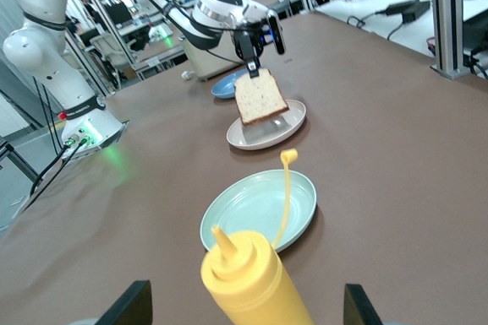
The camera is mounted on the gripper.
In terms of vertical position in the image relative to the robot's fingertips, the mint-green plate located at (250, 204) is further up.
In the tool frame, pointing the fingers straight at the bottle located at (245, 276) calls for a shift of 1 centimetre left and 3 centimetres down.
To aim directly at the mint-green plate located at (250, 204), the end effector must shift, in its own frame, down.
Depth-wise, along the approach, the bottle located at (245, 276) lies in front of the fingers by 8 centimetres.
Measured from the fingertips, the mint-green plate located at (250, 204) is 41 centimetres away.
